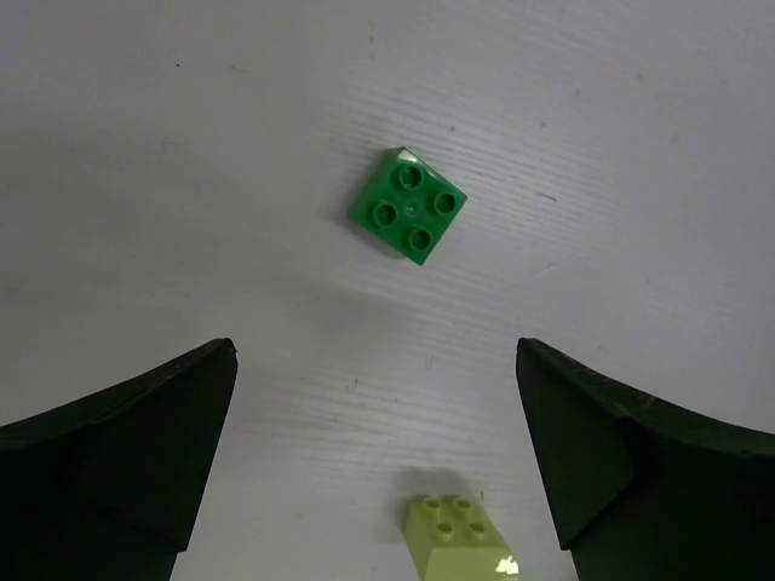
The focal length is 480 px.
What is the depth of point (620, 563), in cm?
8.5
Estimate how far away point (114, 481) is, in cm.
8.6
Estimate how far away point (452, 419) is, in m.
0.219
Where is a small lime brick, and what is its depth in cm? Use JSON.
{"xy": [453, 539], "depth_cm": 20.5}
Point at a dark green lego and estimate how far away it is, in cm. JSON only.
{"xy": [407, 205], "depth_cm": 17.1}
